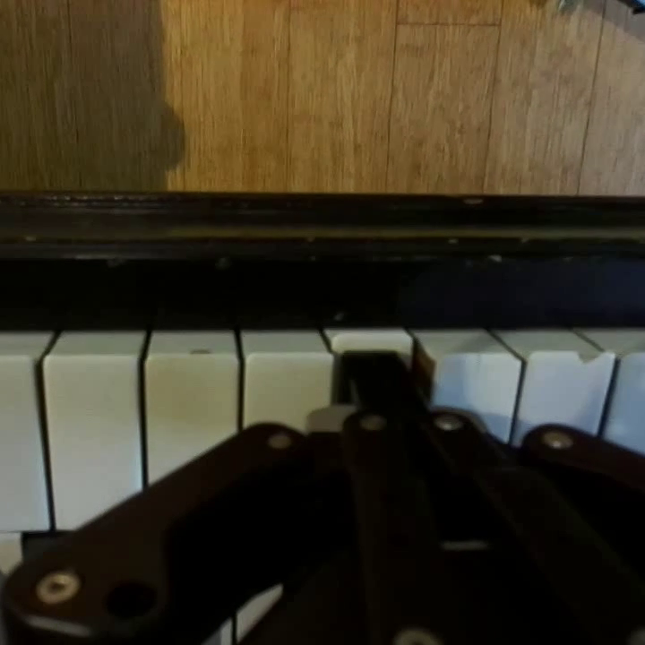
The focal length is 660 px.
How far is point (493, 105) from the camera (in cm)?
87.3
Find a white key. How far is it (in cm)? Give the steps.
Pixel: (94, 356)
Edges: (47, 430), (140, 430)
Size in the image = 140 - 47 = 93 px
Actual size ≈ 2.2 cm
Depth = focal length * actual size / size in the image = 660 * 2.2 / 93 = 15.6 cm
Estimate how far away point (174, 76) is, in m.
0.84
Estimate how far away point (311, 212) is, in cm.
21.2
